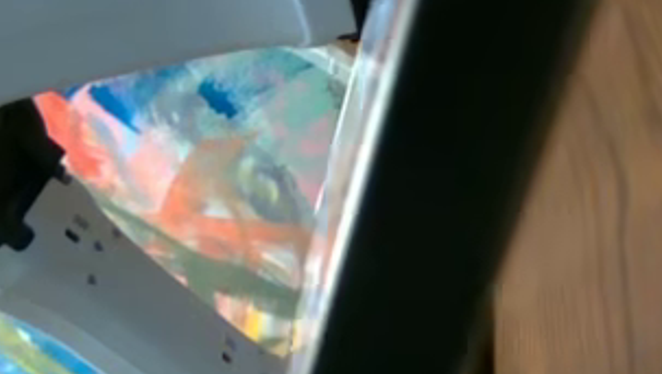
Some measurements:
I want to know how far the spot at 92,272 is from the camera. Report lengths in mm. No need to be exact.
About 340 millimeters
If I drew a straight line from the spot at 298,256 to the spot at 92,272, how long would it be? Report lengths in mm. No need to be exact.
About 804 millimeters
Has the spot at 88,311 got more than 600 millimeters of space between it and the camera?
No
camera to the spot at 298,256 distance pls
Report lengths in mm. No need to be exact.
About 1138 millimeters
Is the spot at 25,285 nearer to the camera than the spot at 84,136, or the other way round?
The spot at 25,285
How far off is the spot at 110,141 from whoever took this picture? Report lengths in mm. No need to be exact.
About 1051 millimeters
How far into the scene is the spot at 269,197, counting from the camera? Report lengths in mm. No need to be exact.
About 1071 millimeters
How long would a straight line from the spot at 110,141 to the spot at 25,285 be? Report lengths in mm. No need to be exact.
About 769 millimeters
